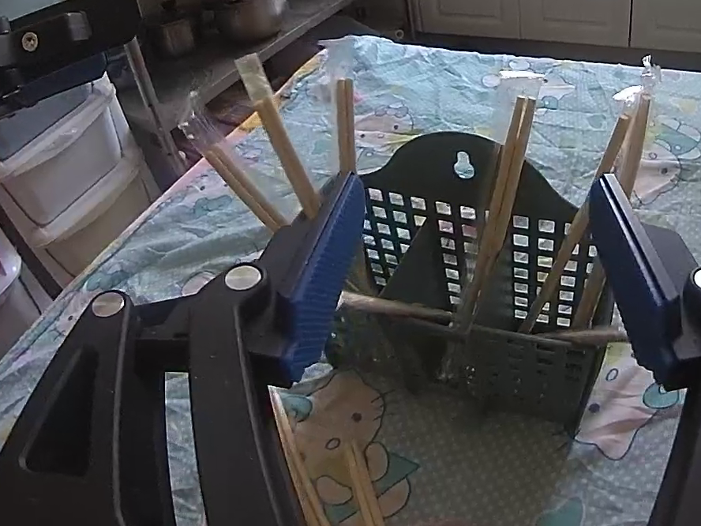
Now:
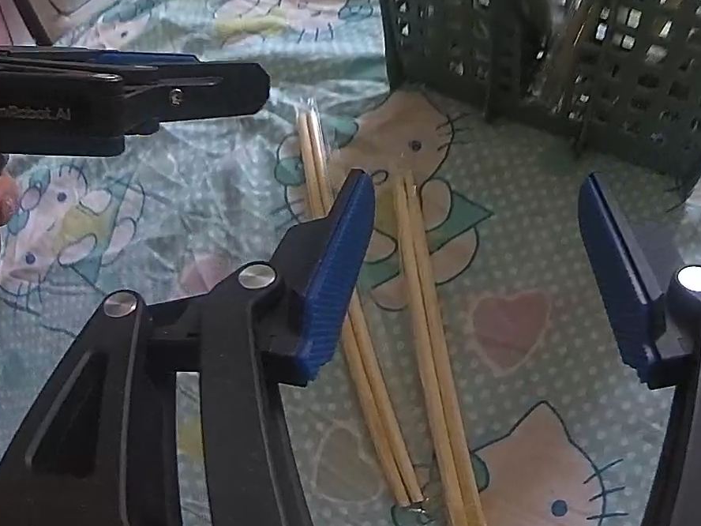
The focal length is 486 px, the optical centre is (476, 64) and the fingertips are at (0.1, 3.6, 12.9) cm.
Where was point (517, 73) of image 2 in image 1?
[421, 370]
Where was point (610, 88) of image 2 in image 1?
[495, 372]
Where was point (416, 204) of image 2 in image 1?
[362, 462]
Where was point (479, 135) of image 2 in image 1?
[404, 407]
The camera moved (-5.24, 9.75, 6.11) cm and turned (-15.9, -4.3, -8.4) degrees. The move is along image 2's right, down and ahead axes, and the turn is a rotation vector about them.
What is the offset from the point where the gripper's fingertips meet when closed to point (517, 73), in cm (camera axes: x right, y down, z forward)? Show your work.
Same point in image 1: (421, 370)
Lens distortion: too large to triangulate
Depth ≈ 22.6 cm
Right of the camera = (x - centre x) × depth / focal length = (517 - 476) × 22.6 / 486 = 1.9 cm
Down from the camera = (y - centre y) × depth / focal length = (73 - 64) × 22.6 / 486 = 0.4 cm
Offset = (right, down, depth) - fingertips = (1.9, 0.4, 22.6) - (0.1, 3.6, 12.9) = (1.8, -3.2, 9.7) cm
Between the fingers? no
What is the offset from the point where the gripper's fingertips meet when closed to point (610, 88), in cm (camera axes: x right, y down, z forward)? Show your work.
Same point in image 1: (495, 372)
Lens distortion: too large to triangulate
Depth ≈ 20.5 cm
Right of the camera = (x - centre x) × depth / focal length = (610 - 476) × 20.5 / 486 = 5.7 cm
Down from the camera = (y - centre y) × depth / focal length = (88 - 64) × 20.5 / 486 = 1.0 cm
Offset = (right, down, depth) - fingertips = (5.7, 1.0, 20.5) - (0.1, 3.6, 12.9) = (5.6, -2.6, 7.6) cm
Between the fingers? no
